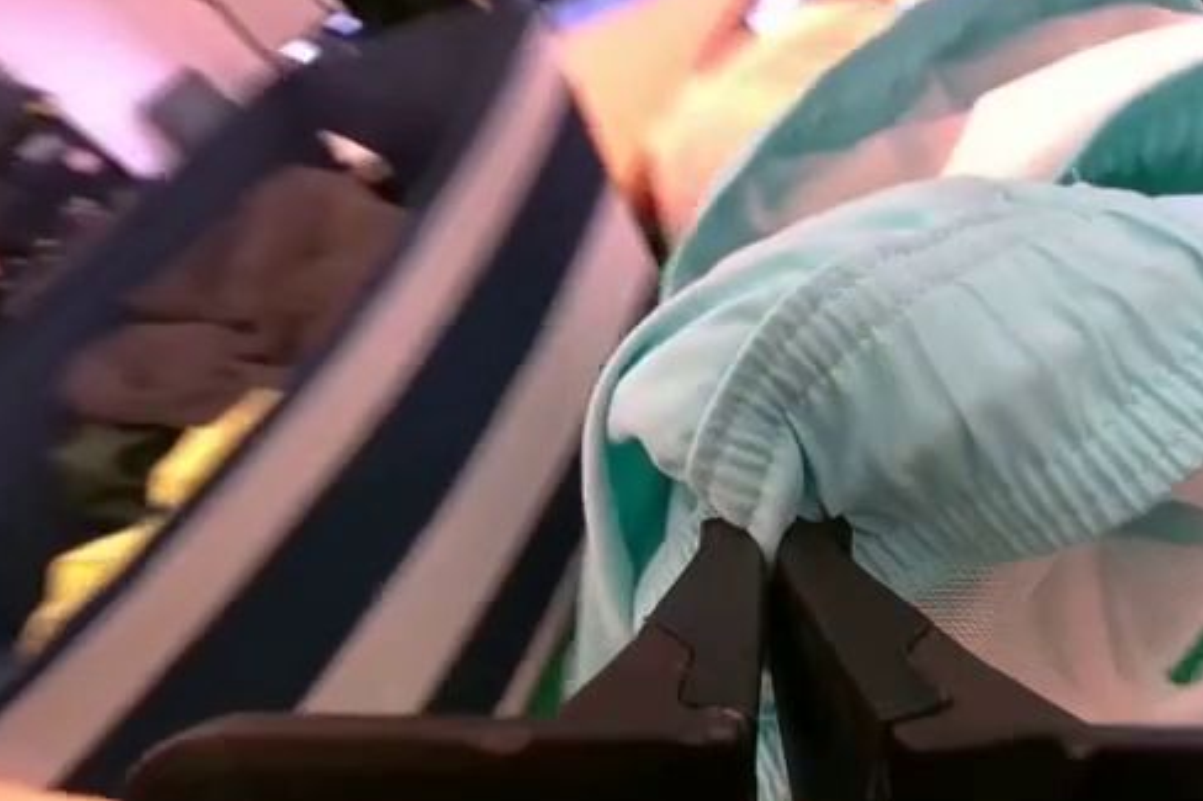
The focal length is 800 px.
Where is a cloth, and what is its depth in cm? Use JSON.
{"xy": [240, 311], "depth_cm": 47.8}
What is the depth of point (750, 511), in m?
0.10
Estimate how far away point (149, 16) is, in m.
3.39
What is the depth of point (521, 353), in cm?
36.8
